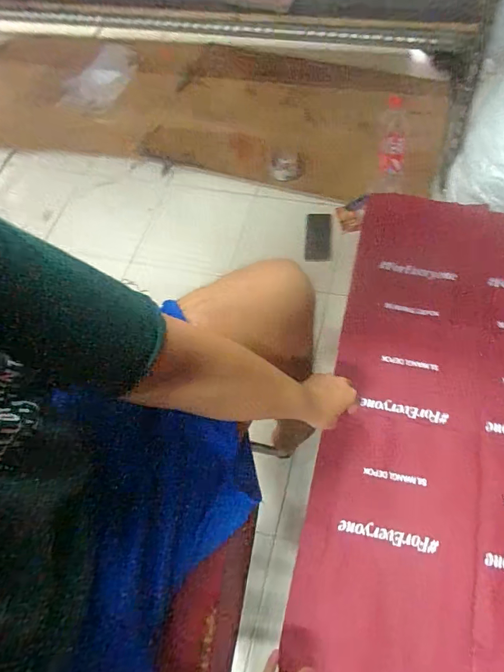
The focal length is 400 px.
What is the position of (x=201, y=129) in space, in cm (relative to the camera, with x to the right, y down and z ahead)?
(-15.0, -73.3, 140.5)

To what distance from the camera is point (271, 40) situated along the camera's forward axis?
87.6 centimetres

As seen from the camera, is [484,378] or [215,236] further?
[215,236]

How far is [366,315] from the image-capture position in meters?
0.72

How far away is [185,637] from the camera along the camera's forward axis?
467 mm

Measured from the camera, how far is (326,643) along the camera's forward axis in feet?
1.90

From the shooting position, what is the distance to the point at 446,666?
1.732ft

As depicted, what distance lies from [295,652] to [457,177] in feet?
3.59

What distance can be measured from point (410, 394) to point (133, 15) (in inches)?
40.06

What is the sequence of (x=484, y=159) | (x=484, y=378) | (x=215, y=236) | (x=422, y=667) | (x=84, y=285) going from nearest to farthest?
1. (x=84, y=285)
2. (x=422, y=667)
3. (x=484, y=378)
4. (x=484, y=159)
5. (x=215, y=236)

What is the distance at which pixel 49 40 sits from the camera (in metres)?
1.52

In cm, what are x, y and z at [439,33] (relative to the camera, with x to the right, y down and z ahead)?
(39.2, -62.9, 71.2)

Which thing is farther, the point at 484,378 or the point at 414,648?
the point at 484,378

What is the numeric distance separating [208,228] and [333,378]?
90.4 cm

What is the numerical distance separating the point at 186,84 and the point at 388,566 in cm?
147.4

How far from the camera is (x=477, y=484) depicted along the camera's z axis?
0.58 meters

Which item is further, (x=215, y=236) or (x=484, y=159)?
(x=215, y=236)

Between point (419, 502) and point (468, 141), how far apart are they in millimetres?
913

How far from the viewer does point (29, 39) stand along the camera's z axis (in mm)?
1533

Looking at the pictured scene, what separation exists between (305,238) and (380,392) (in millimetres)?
704

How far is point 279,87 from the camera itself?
136.1cm

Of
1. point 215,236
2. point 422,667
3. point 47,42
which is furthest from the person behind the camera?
point 47,42

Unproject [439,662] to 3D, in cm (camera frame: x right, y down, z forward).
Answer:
(26.2, 43.6, 53.3)
